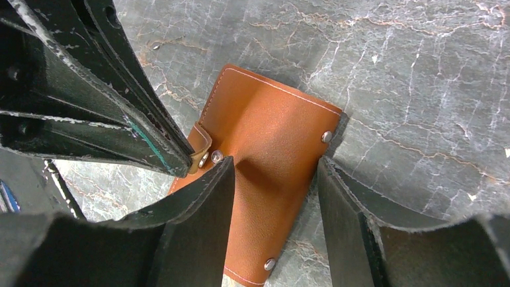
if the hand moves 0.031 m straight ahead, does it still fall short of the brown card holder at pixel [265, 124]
no
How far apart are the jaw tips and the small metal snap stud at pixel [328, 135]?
30 mm away.
